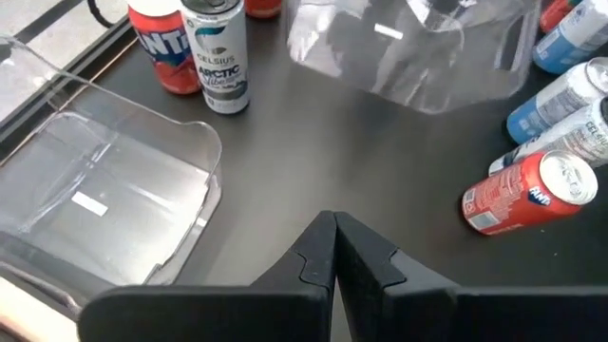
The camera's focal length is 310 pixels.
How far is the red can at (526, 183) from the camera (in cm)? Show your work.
True size ≈ 6.2 cm
Edges: (521, 162), (536, 223)
Size in pixels = sqrt((536 - 521)^2 + (223 - 162)^2) = 63 px
Depth = focal length * true size / size in pixels = 310 * 6.2 / 63 = 30.5 cm
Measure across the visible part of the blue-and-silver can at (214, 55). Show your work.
True size ≈ 5.2 cm
Edges: (194, 57), (246, 54)
Size in pixels = sqrt((246 - 194)^2 + (57 - 54)^2) = 52 px
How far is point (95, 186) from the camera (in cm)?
34.6
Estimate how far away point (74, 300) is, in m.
0.29
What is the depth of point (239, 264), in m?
0.34
